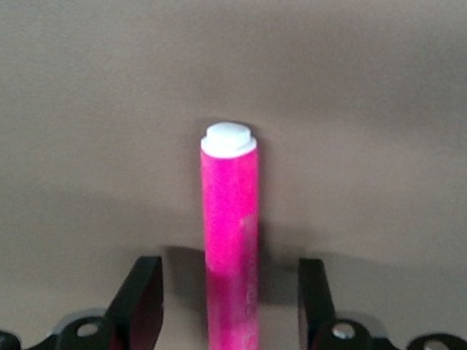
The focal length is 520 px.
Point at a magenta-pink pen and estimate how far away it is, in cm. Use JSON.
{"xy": [228, 218], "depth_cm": 14.1}
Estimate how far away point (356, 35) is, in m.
0.14
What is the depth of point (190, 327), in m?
0.17
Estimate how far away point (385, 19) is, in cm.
13.7
